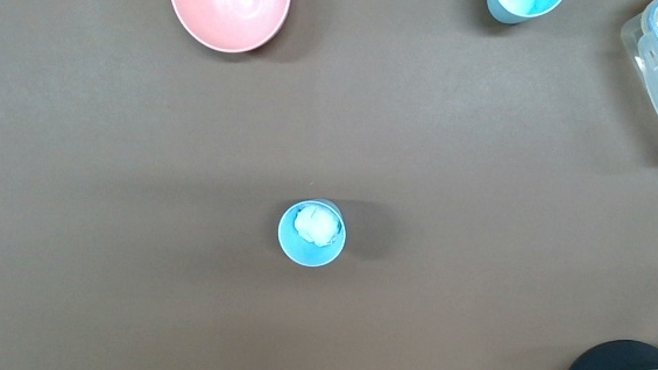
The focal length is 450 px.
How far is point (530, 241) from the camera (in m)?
0.574
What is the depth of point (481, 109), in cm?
53.9
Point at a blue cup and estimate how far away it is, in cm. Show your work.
Location: (311, 232)
Endpoints: (278, 233), (345, 233)
Size in the image = 345 - 278 = 67 px
Actual size ~ 8.2 cm
Depth = focal length * actual size / size in the image = 450 * 8.2 / 67 = 55.1 cm
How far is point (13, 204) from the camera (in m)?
0.611
